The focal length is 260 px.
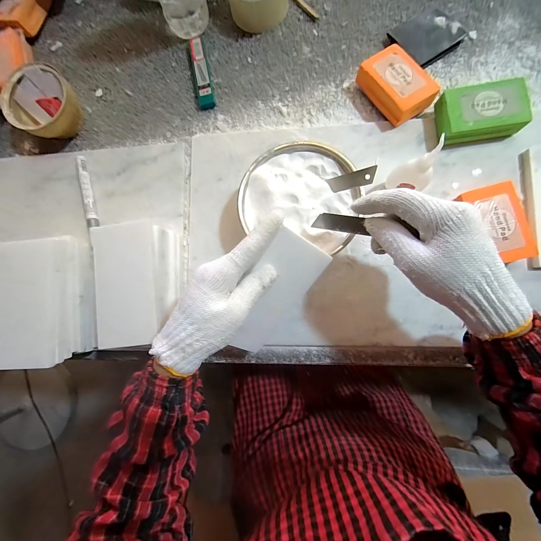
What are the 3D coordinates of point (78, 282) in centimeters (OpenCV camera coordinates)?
(-25.4, 1.6, 34.5)

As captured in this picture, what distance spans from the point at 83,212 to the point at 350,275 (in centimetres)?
40.0

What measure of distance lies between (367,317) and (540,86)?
1.304ft

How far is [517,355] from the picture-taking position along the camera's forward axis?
0.645 feet

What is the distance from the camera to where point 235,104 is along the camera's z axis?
40.1 cm

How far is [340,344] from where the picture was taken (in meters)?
0.342

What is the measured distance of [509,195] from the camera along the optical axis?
307 mm

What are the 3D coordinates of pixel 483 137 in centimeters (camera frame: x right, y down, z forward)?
(27.5, -17.1, 33.7)

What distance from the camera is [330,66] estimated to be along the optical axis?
1.280ft

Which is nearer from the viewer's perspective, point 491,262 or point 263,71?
point 491,262

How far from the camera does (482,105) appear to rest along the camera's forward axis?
1.060 feet

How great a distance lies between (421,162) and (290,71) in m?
0.258

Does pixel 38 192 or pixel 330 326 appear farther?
pixel 38 192

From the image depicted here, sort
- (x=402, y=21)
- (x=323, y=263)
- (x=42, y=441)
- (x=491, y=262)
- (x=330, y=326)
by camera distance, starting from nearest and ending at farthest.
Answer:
1. (x=491, y=262)
2. (x=323, y=263)
3. (x=330, y=326)
4. (x=402, y=21)
5. (x=42, y=441)

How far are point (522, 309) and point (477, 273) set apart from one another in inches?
1.59

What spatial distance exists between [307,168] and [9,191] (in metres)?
0.475

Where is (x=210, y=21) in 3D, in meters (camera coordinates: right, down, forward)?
(-0.097, -0.399, 0.418)

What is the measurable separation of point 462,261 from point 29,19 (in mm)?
715

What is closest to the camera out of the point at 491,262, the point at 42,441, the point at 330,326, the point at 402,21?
the point at 491,262

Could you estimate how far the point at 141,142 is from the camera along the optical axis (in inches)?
16.14

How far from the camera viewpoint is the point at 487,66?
1.204 feet

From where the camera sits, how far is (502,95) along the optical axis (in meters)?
0.322

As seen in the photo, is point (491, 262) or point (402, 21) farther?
point (402, 21)
